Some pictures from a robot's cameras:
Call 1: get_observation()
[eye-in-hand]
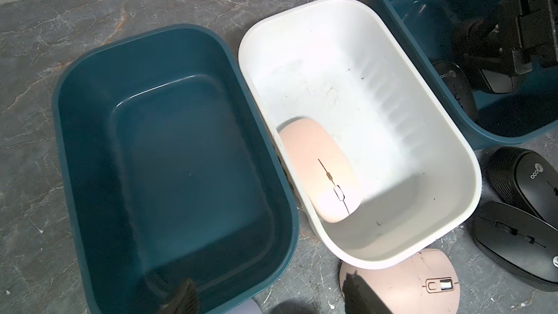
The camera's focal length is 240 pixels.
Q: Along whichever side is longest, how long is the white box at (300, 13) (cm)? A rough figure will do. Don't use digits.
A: twenty-five centimetres
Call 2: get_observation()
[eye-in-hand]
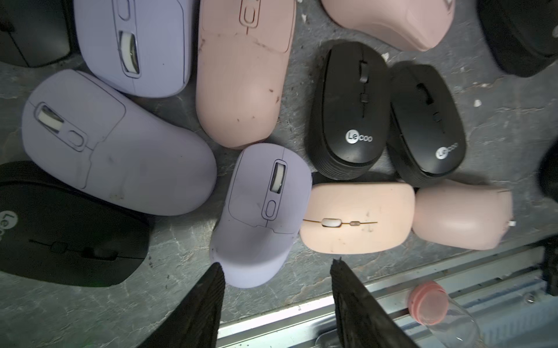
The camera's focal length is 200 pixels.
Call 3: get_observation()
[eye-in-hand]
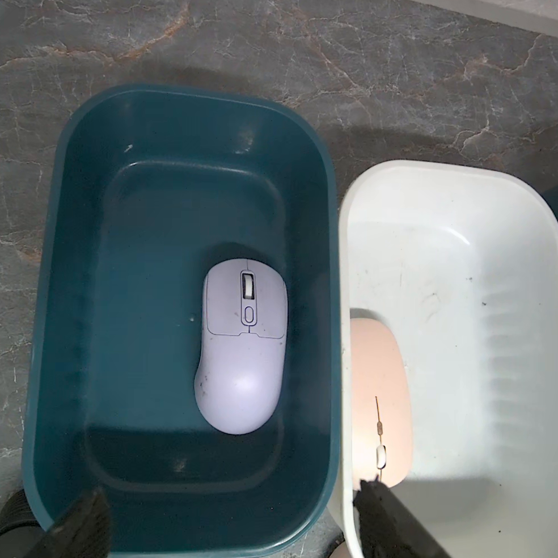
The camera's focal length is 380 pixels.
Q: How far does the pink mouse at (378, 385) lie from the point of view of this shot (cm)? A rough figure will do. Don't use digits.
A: twenty-six centimetres
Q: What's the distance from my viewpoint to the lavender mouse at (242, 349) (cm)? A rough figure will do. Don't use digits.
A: twenty-four centimetres
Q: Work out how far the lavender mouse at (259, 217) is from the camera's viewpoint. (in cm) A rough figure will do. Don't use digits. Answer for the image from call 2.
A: thirteen centimetres
